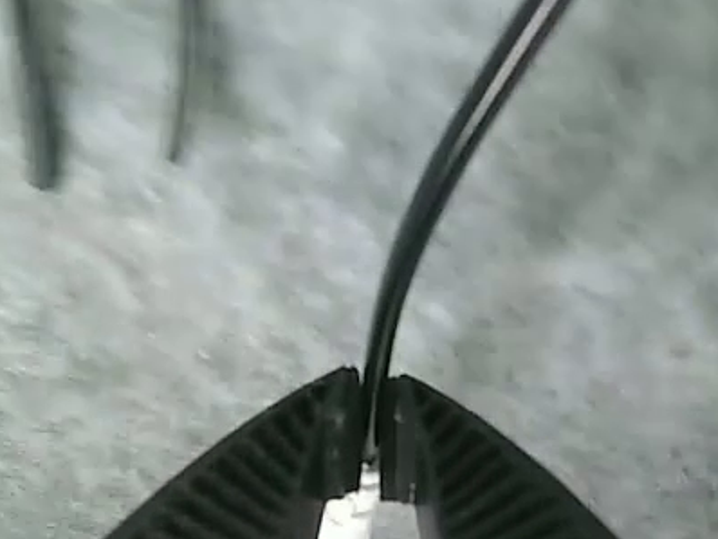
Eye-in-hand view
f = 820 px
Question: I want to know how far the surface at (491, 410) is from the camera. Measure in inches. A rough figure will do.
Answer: 7

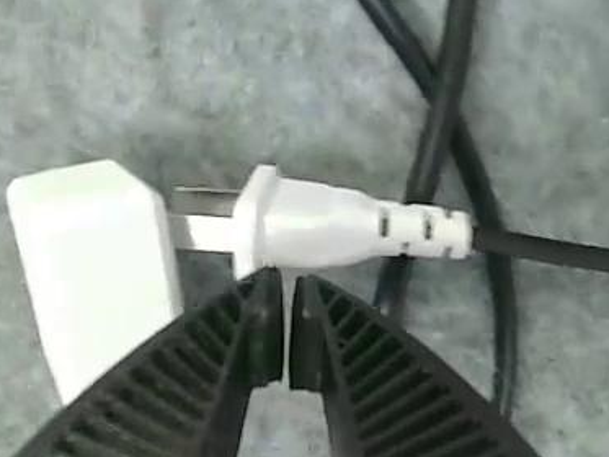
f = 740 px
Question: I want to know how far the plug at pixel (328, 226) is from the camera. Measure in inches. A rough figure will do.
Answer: 5

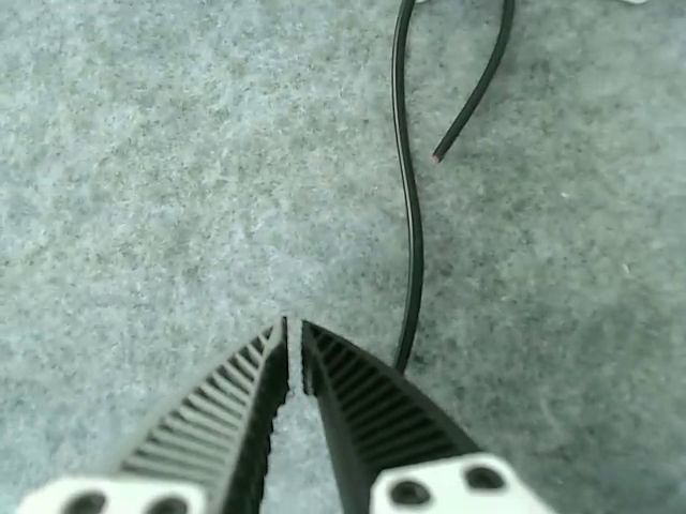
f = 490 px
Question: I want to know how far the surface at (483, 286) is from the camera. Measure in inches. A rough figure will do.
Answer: 5

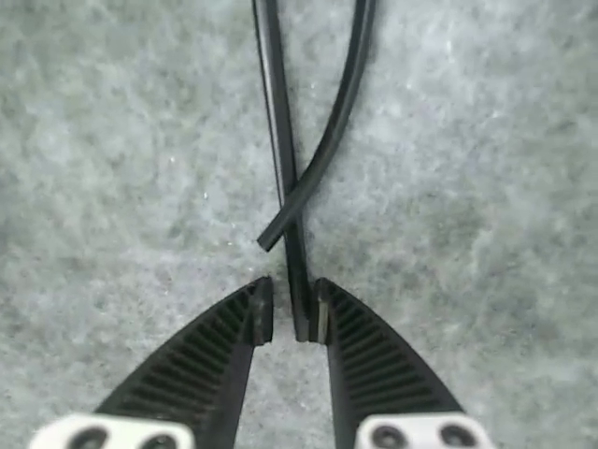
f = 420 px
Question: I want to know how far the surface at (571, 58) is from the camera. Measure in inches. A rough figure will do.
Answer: 4

